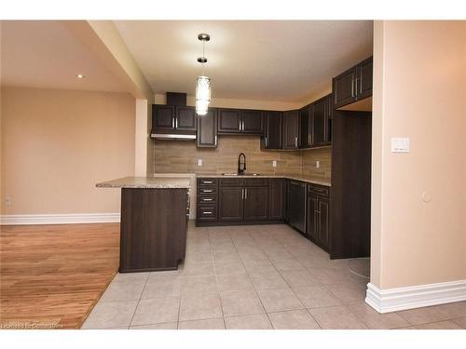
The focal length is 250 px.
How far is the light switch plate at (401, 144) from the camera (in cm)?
195.7
